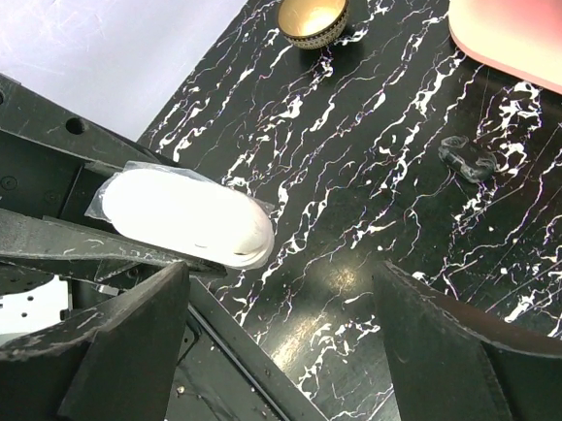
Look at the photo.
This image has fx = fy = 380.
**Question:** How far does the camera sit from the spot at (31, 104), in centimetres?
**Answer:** 16.0 centimetres

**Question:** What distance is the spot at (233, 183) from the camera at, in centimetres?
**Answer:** 58.8 centimetres

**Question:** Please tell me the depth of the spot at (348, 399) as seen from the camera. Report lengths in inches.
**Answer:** 17.0 inches

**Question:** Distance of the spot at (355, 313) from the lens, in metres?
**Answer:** 0.457 metres

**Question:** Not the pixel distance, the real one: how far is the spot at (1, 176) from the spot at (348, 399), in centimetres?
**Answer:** 40.5 centimetres

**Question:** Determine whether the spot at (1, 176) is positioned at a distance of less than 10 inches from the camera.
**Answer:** Yes

